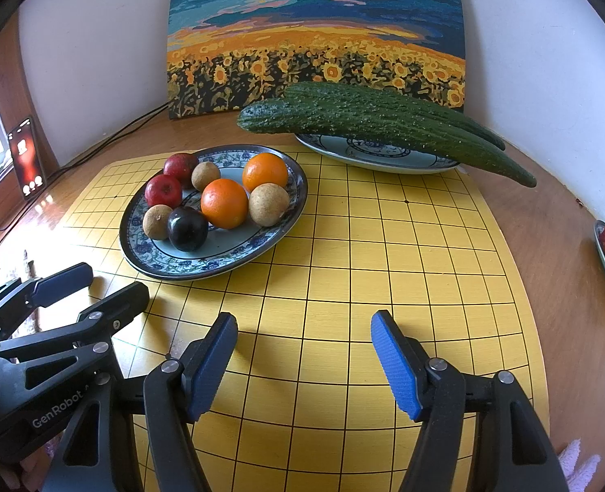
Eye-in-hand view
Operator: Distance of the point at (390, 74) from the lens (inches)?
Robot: 11.5 inches.
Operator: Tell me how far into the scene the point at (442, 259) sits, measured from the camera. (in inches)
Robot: 5.8 inches.
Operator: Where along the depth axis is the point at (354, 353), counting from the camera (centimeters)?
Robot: 11.4 centimeters.
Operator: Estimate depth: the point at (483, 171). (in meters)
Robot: 0.228 meters.
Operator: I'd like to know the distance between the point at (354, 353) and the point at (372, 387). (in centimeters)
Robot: 2.0 centimeters.
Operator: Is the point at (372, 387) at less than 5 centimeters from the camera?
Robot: No.
